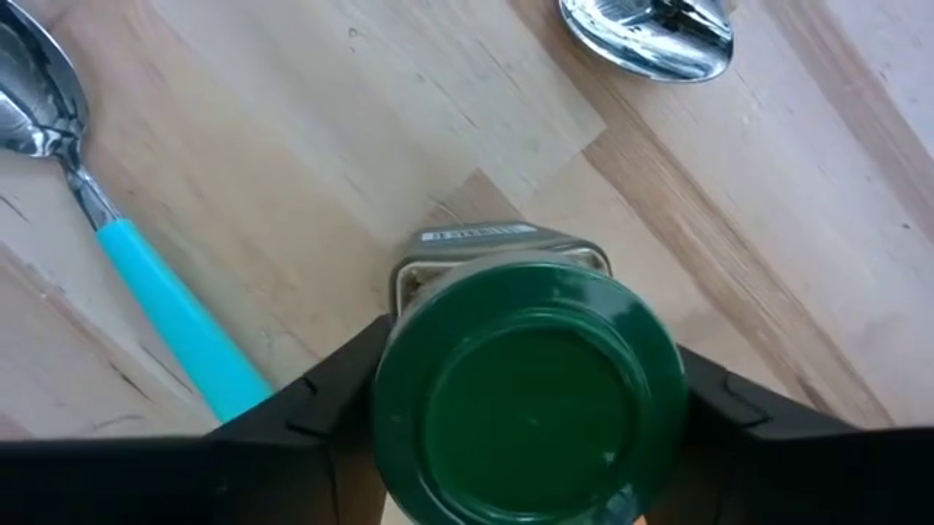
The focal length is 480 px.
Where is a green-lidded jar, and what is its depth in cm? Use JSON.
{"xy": [530, 388], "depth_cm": 6.8}
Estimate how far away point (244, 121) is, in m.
0.16
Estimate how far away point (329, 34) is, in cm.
15.5
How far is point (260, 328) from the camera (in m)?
0.17
